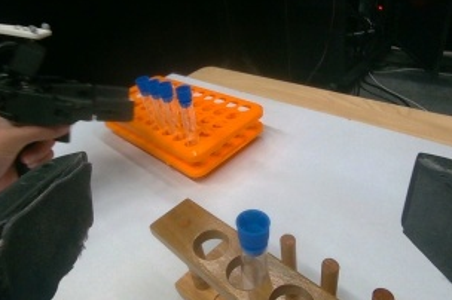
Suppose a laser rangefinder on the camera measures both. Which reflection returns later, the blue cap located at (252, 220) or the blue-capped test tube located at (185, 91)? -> the blue-capped test tube
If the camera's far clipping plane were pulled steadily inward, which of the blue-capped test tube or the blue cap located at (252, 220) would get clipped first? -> the blue-capped test tube
